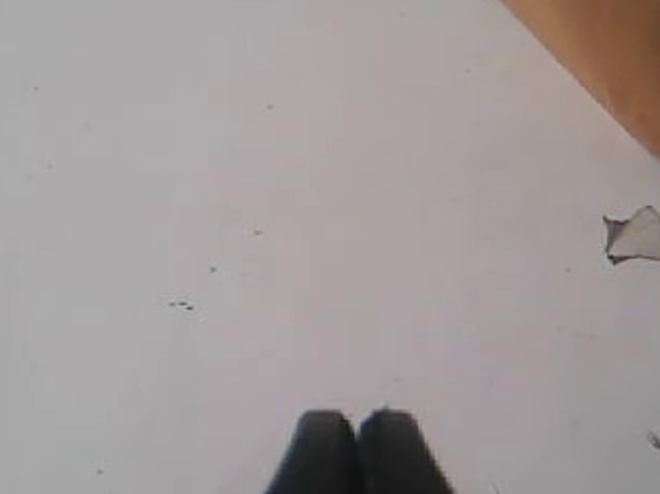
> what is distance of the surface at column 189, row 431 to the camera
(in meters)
0.29 meters.
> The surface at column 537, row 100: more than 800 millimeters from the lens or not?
No.
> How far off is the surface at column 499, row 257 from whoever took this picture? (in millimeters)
307 millimeters.
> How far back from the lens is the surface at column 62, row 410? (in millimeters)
305 millimeters.
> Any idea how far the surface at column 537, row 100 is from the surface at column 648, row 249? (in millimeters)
78 millimeters.
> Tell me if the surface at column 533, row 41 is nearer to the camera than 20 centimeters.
No.
